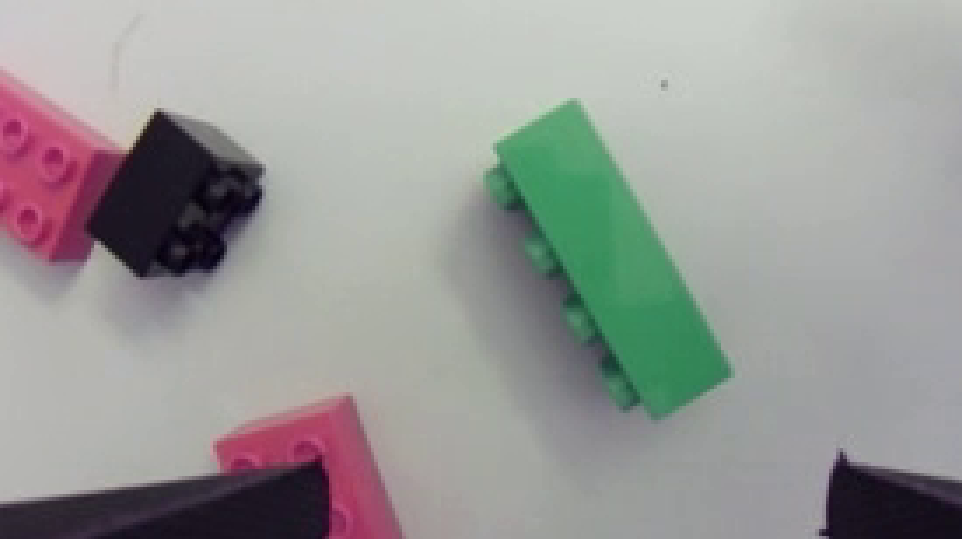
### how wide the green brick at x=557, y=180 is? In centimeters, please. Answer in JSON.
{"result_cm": 1.9}

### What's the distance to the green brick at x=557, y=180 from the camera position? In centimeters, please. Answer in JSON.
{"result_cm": 15.1}

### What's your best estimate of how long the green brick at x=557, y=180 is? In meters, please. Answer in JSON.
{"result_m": 0.061}

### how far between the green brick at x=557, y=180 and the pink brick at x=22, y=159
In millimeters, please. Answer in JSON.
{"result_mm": 132}

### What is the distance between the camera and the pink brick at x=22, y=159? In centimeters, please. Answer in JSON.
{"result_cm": 15.9}

